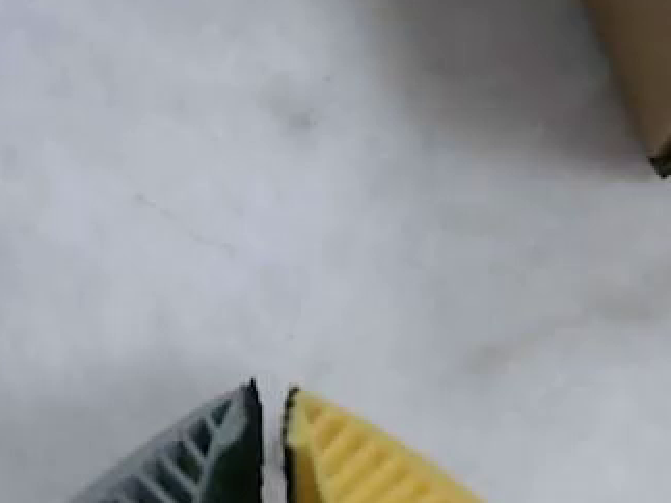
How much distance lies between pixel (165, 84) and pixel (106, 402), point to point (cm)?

6.1

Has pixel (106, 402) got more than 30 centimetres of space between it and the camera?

nope

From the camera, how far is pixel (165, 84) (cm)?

17.9

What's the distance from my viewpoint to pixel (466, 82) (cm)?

17.4

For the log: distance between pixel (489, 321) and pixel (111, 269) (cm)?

6.9

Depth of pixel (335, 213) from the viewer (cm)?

17.1

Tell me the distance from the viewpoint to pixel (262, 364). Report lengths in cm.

16.7

